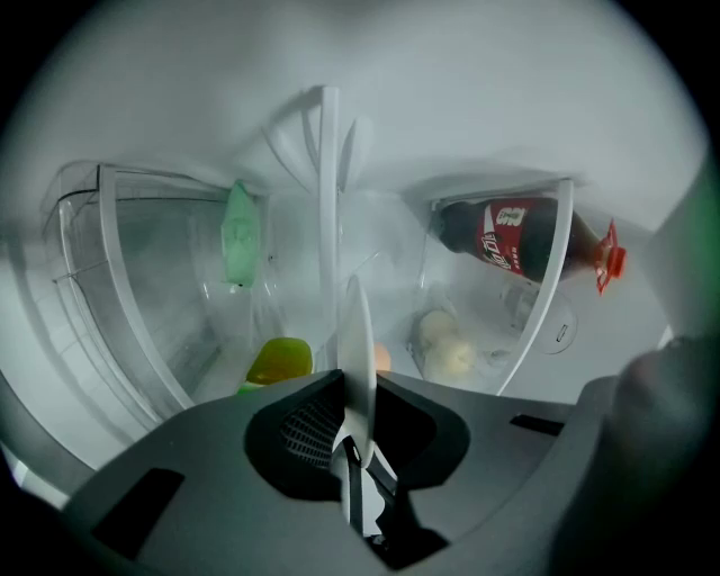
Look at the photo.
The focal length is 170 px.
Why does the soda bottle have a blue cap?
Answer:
The bottle's cap is actually red, not blue.
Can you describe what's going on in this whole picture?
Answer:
A wide-angle camera mounted on a gripper looks into what appears to be a white refrigerator with clear bins. A dark soda bottle with a red label lies on the right, near some pale round items, while a green item and a yellow-green object sit on the left. The gray and black gripper fills the bottom of the view.
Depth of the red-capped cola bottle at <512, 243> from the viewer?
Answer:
6.1 inches
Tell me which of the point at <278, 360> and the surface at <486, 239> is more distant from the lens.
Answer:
the point at <278, 360>
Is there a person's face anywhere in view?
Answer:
No, there is no face in view.
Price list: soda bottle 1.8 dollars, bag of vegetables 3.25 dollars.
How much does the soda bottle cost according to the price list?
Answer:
The soda bottle costs 1.8 dollars.
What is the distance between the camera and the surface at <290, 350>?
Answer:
12.6 inches
